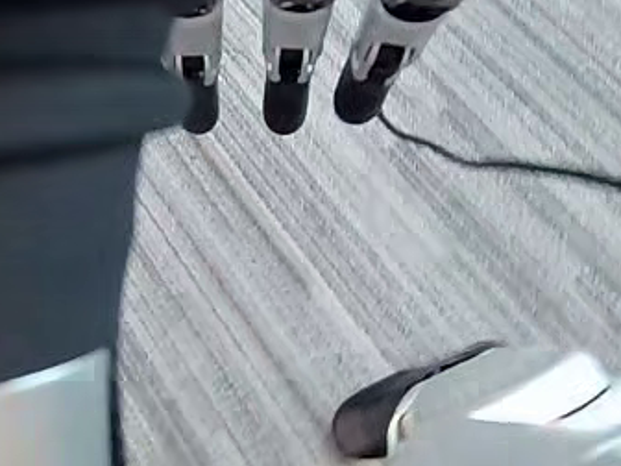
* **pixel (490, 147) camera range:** 633 millimetres
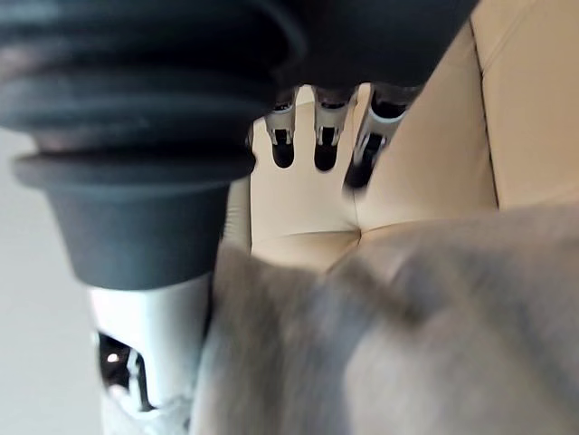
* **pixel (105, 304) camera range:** 79 millimetres
